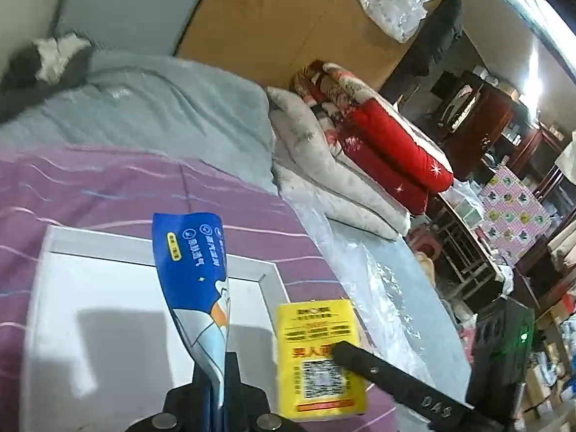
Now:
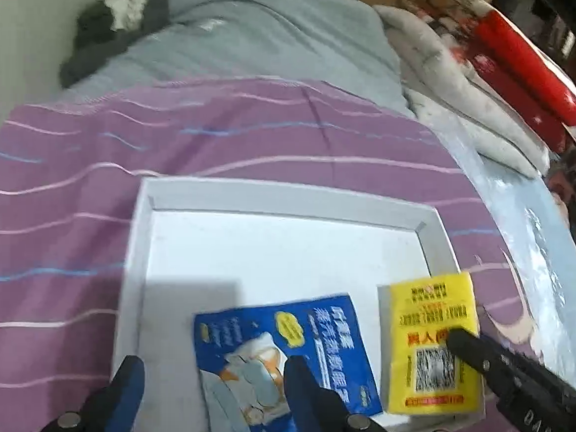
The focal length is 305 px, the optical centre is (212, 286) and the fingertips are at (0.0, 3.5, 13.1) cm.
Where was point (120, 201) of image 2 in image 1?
[30, 241]
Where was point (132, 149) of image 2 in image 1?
[42, 199]
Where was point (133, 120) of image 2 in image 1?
[45, 175]
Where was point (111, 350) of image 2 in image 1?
[21, 355]
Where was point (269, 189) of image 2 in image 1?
[142, 245]
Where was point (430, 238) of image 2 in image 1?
[269, 287]
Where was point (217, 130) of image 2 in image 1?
[108, 194]
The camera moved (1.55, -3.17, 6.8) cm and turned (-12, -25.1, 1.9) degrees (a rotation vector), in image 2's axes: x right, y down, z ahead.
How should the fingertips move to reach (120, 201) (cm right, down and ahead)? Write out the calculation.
Same point in image 1: (30, 241)
Lens distortion: too large to triangulate
Estimated depth ≈ 22.1 cm
Right of the camera ≈ -7.1 cm
Down from the camera ≈ -6.5 cm
From the fingertips = (right, down, depth) - fingertips = (-7.1, -6.5, 22.1) - (0.0, 3.5, 13.1) = (-7.1, -10.0, 9.0) cm
Between the fingers? no
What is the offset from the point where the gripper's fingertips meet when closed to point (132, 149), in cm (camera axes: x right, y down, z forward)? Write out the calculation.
Same point in image 1: (42, 199)
Lens distortion: too large to triangulate
Estimated depth ≈ 24.1 cm
Right of the camera ≈ -7.0 cm
Down from the camera ≈ -12.0 cm
From the fingertips = (right, down, depth) - fingertips = (-7.0, -12.0, 24.1) - (0.0, 3.5, 13.1) = (-7.0, -15.5, 11.0) cm
Between the fingers? no
